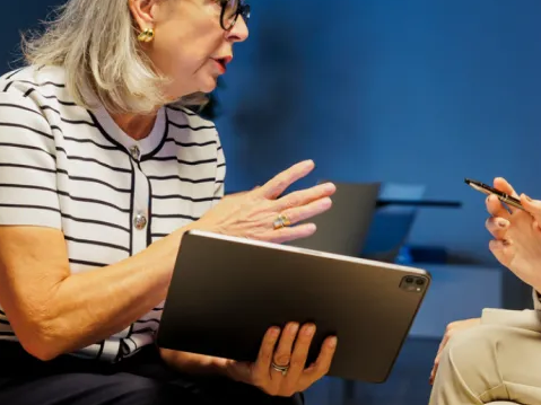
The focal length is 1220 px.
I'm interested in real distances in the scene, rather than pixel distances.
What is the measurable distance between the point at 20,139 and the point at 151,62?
0.32 metres

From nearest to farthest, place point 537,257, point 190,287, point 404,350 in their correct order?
point 190,287, point 537,257, point 404,350

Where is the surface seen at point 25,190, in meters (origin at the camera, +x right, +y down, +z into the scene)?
(-0.37, -0.02, 1.84)

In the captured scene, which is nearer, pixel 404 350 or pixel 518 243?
pixel 518 243

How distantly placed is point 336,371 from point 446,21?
6753 millimetres

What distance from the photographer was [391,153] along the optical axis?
8662mm

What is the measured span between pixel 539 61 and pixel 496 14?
17.6 inches

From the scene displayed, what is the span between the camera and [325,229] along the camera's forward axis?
15.9 feet

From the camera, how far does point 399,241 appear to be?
7.33m

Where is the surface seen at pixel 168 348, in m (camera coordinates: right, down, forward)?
(-0.15, 0.22, 1.86)

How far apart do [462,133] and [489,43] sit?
0.64 m

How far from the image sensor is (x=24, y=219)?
182 cm

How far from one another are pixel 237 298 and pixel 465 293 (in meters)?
6.34

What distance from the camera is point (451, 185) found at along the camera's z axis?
27.9 ft

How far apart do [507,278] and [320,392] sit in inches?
87.4

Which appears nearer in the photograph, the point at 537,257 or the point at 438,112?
the point at 537,257

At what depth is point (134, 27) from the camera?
2.08 m

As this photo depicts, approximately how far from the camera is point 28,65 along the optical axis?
2.06 m

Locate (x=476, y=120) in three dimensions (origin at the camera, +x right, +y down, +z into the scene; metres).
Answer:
(1.41, -0.57, 8.39)

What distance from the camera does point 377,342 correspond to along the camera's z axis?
1921 mm

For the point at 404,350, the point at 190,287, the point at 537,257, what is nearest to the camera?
the point at 190,287

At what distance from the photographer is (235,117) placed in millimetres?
9288

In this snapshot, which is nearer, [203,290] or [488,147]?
[203,290]
